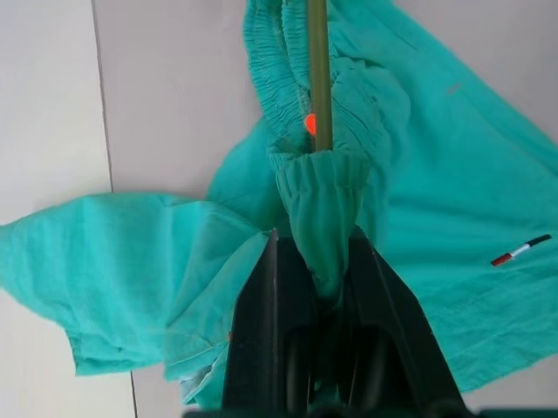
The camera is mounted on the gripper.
1. How far is the point at x=89, y=159 from me, looking through this camera? Report lengths in mm.
Approx. 272mm.
2. Report the depth value at the point at x=170, y=171. Report lengths in mm.
Approx. 257mm.
3. Is the point at x=404, y=144 nearer the camera than the point at x=135, y=352, or is it the reverse?
The point at x=404, y=144.
4. How far into the scene is the point at x=373, y=12, counting from the camera? Report lengths in mm.
Approx. 226mm.
5. What's the distance from my viewpoint to the point at x=497, y=70? Report lengths in mm.
Approx. 212mm.
6. The point at x=233, y=161 is how far from the camera? Report lengths in mm.
Approx. 234mm.
